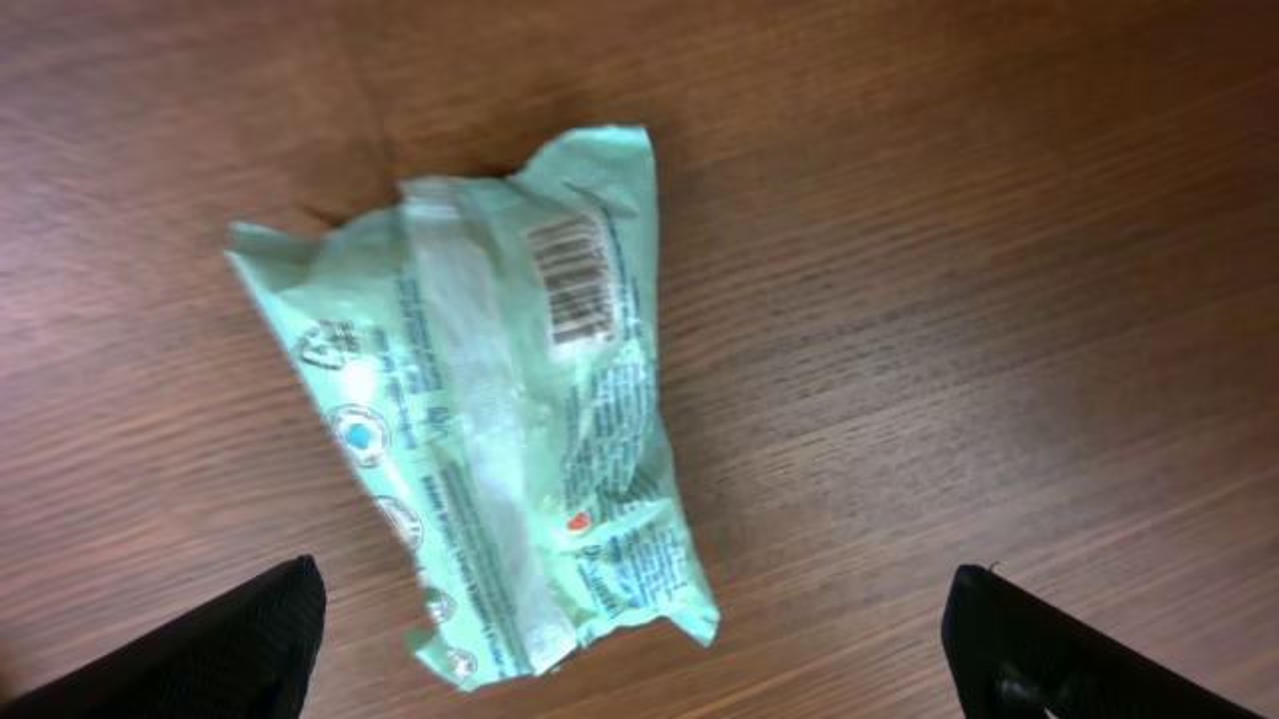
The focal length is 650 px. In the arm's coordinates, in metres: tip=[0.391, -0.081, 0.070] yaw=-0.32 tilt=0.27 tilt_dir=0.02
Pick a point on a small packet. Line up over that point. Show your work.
Small packet: pixel (460, 316)
Where the gripper would land: (576, 448)
Offset right in the image ≈ -0.021 m
Offset up in the image ≈ 0.032 m
Image right, in the arm's axes = (cos(yaw), sin(yaw)) = (cos(-0.32), sin(-0.32)) = (0.949, -0.315)
Image up, in the arm's axes = (-sin(yaw), cos(yaw)) = (0.315, 0.949)
Move = offset right · image right + offset up · image up = -0.021 · (0.949, -0.315) + 0.032 · (0.315, 0.949) = (-0.010, 0.037) m
Target = tip + move = (0.391, -0.081) + (-0.010, 0.037) = (0.381, -0.044) m
Length of the move = √((-0.010)² + 0.037²) = 0.038 m
Lined up before the move (within 0.02 m)? 0.038 ≥ 0.02, so no
